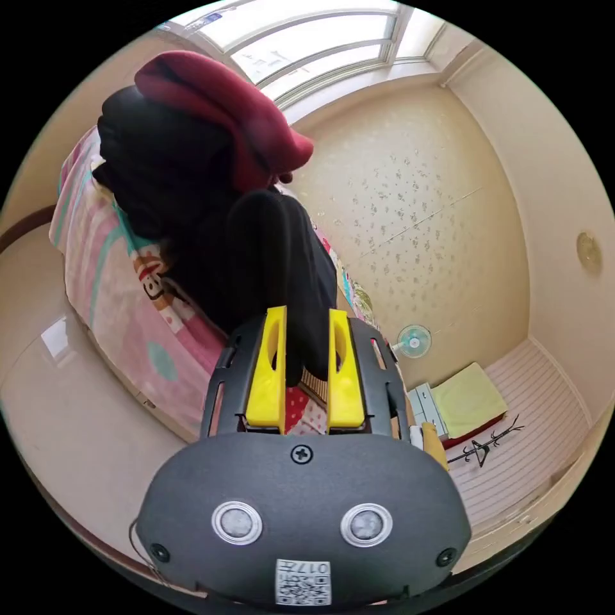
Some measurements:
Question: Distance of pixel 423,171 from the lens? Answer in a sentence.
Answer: From where the picture was taken, pixel 423,171 is about 1.55 metres away.

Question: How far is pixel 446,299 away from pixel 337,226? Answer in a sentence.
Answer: The straight-line distance between pixel 446,299 and pixel 337,226 is 1.90 metres.

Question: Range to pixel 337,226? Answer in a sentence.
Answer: Pixel 337,226 sits 2.09 metres from the camera.

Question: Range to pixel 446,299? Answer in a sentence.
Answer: In camera coordinates, pixel 446,299 has a depth of 2.22 metres.

